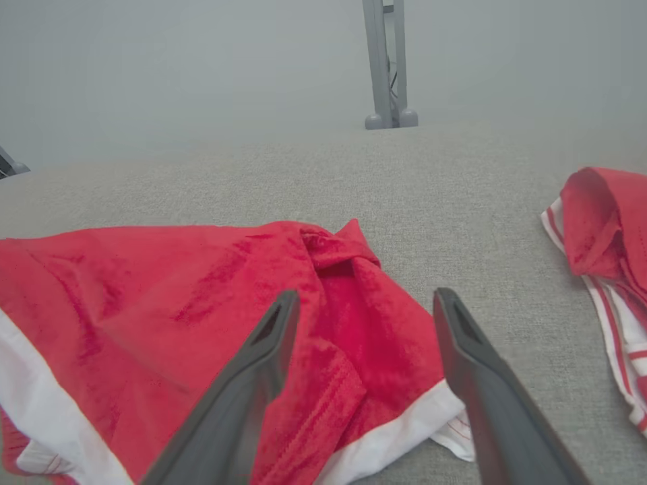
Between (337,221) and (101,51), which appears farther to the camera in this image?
(101,51)

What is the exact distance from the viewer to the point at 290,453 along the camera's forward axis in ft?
0.47

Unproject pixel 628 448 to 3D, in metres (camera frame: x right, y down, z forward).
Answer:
(0.134, 0.091, 0.128)

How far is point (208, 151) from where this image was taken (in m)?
0.43

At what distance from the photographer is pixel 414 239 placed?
0.771ft

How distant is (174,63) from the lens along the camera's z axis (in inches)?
26.85

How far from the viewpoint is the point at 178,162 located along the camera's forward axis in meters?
0.42

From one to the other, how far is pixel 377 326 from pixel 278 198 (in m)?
0.17

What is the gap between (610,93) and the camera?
0.59 m

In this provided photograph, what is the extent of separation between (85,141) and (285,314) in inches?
38.40

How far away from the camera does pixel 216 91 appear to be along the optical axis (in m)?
0.71

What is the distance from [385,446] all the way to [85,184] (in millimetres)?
465

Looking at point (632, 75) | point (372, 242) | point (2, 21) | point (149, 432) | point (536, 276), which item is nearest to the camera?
point (149, 432)

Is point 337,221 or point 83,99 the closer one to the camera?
point 337,221

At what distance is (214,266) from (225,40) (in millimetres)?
611

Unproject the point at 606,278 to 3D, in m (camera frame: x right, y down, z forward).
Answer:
(0.156, 0.020, 0.166)

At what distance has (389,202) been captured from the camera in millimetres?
271
